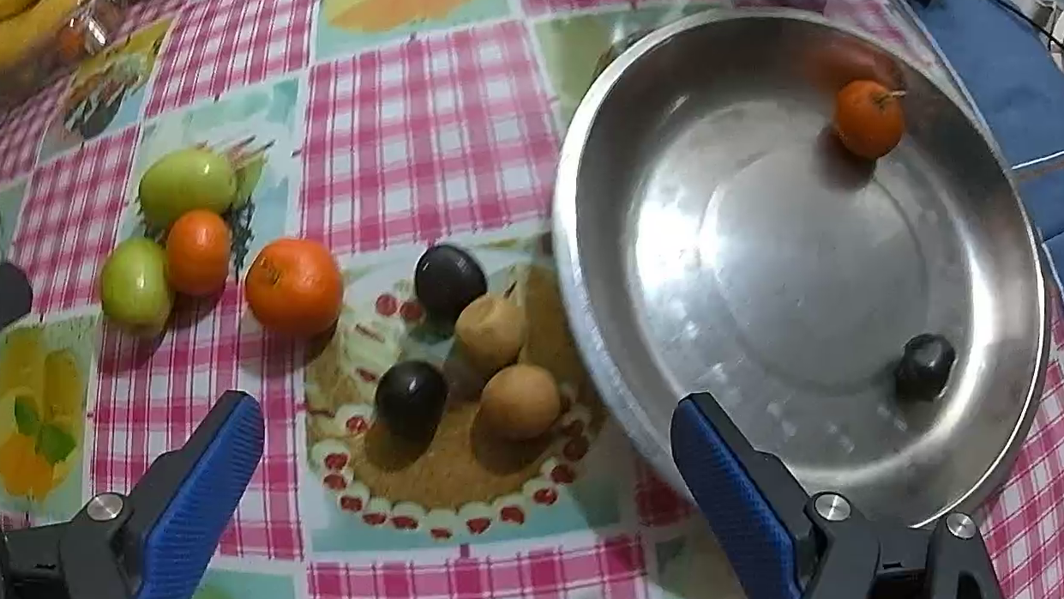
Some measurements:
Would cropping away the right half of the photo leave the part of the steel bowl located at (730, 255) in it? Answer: no
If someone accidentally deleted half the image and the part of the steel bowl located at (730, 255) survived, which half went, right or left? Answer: left
